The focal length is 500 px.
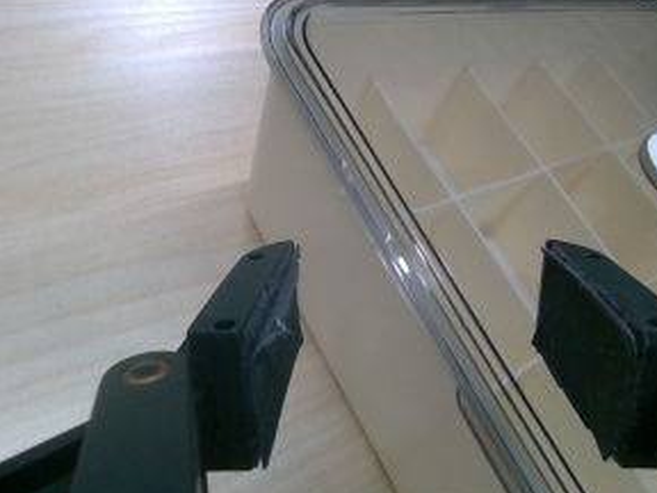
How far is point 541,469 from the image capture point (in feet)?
0.342

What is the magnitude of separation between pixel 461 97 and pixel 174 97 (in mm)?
134

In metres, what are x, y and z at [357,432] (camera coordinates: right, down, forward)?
(0.011, 0.067, 0.178)

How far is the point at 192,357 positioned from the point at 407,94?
183 mm

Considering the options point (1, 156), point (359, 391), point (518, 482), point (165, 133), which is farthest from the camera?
point (165, 133)

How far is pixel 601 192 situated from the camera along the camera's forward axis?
24.7 centimetres

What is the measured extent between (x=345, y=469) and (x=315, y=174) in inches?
3.98

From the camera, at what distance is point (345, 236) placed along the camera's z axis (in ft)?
0.472

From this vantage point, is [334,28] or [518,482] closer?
[518,482]

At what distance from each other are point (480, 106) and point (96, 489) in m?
0.220

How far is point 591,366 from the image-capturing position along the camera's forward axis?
78 mm

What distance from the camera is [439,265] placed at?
0.406ft

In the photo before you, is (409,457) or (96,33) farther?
(96,33)

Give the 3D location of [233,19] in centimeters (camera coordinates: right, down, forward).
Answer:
(-5.0, -12.2, 27.1)

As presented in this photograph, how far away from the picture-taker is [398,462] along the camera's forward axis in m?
0.159

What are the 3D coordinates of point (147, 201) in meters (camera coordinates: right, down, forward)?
(-0.070, -0.017, 0.199)

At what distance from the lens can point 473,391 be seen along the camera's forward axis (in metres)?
0.112

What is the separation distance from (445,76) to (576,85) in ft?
0.396

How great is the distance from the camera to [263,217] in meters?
0.195

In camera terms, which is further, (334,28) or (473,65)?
(473,65)

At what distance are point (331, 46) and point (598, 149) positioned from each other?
149 mm

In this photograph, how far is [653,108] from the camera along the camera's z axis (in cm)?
27.7

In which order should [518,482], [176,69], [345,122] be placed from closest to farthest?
[518,482]
[345,122]
[176,69]
